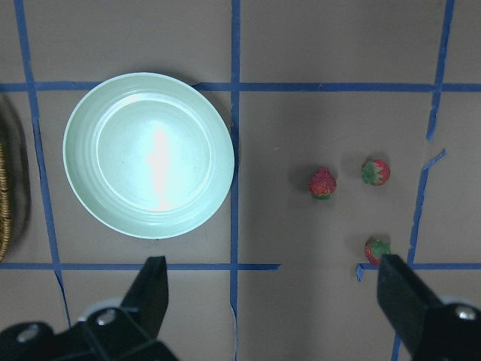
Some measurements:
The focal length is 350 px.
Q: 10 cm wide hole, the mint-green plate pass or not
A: Nope
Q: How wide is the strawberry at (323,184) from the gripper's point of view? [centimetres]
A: Around 3.3 cm
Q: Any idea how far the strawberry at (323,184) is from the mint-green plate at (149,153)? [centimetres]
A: Around 21.3 cm
